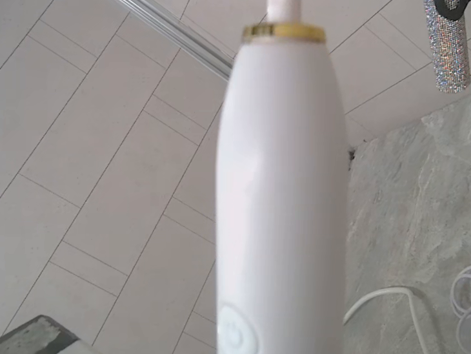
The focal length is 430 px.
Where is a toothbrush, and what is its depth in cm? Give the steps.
Location: (284, 121)
Opposite edges: (220, 125), (344, 125)
Size in pixels = 344 - 220 = 124 px
True size ≈ 2.1 cm
Distance from the camera = focal length * true size / size in pixels = 430 * 2.1 / 124 = 7.3 cm
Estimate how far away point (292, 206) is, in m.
0.069
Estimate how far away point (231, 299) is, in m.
0.073
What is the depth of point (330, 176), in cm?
7.0
